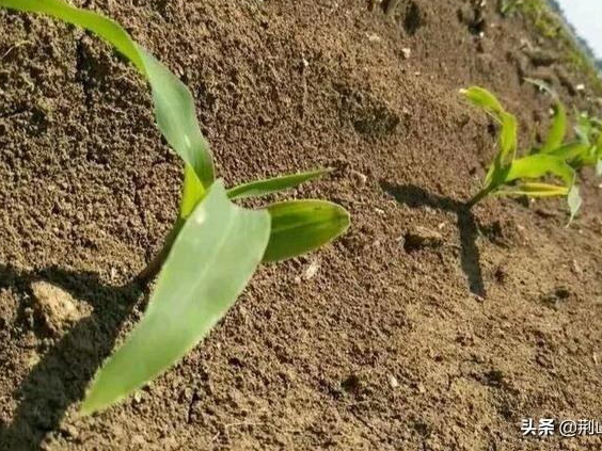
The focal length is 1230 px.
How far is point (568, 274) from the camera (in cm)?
69.7
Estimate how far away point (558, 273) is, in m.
0.689
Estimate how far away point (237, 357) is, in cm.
49.9
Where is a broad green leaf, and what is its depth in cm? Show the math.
Position in the image: (186, 293)
Opposite edges: (90, 413), (248, 210)
Span in the image = √((248 − 90)² + (413 − 210)²) = 257 px
Physical span ≈ 8.2 cm
Depth = focal length × physical span ÷ span in the image = 1230 × 8.2 ÷ 257 = 39.2 cm
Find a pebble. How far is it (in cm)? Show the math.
Position in the image: (58, 306)
Opposite edges: (31, 288), (79, 320)
Span in the image = √((79 − 31)² + (320 − 288)²) = 58 px
Physical span ≈ 2.2 cm
Depth = focal length × physical span ÷ span in the image = 1230 × 2.2 ÷ 58 = 46.7 cm
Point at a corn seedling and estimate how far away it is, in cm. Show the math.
Position in the image: (522, 166)
Opposite edges: (461, 90), (571, 216)
Span in the image = √((571 − 461)² + (216 − 90)²) = 167 px
Physical span ≈ 8.9 cm
Depth = focal length × physical span ÷ span in the image = 1230 × 8.9 ÷ 167 = 65.6 cm
